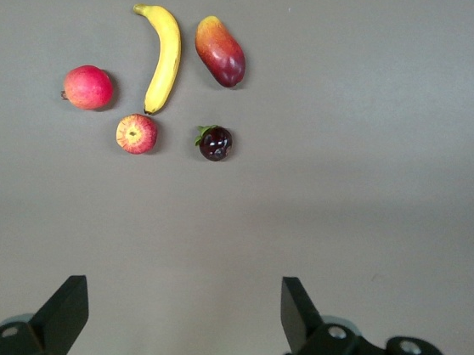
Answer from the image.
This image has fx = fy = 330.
Q1. Depth of the apple at column 137, row 129 from the viewer?
A1. 55.4cm.

Q2. As viewed from the wrist camera, by how much is the apple at column 137, row 129 above or below the gripper's line?
A2. Up by 9.4cm.

Q3. With respect to the gripper, is the apple at column 137, row 129 located on the left or on the right?
A3. Left.

